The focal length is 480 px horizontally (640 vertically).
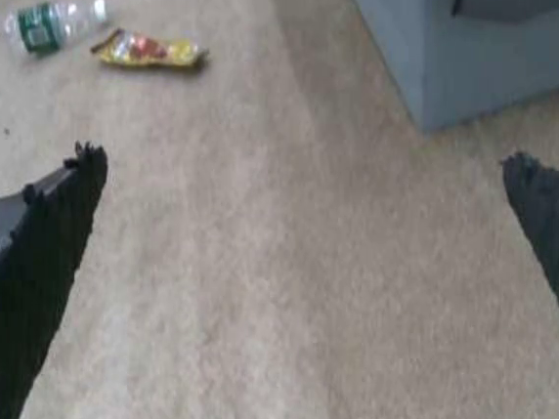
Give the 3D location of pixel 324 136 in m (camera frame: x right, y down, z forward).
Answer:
(0.056, -0.069, 0.588)

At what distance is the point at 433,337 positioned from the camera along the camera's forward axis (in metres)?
0.429

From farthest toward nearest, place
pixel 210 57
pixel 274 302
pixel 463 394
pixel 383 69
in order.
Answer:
pixel 210 57
pixel 383 69
pixel 274 302
pixel 463 394

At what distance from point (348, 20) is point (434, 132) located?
0.747 ft

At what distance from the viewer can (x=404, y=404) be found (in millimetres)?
403

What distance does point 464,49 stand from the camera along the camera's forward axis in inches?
18.80

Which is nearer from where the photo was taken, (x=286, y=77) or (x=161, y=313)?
(x=161, y=313)

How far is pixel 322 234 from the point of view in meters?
0.510

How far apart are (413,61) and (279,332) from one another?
0.261 meters

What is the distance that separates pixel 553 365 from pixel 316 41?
0.444m

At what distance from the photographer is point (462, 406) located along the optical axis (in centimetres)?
39.3

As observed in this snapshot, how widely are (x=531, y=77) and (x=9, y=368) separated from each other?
1.850ft

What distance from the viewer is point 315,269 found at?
488 millimetres

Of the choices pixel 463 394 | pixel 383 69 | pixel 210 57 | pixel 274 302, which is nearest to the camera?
pixel 463 394

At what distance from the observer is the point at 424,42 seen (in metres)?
0.469

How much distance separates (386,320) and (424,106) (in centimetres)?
19.0

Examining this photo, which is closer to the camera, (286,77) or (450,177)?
(450,177)

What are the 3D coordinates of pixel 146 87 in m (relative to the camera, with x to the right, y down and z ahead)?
(-0.204, -0.140, 0.715)

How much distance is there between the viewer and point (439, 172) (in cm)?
52.2

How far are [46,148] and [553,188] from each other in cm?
70.6

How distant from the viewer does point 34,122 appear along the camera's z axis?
0.726 meters

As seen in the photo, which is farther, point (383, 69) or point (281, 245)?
point (383, 69)

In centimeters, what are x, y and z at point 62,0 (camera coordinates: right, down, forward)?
(-44.6, -32.1, 94.3)
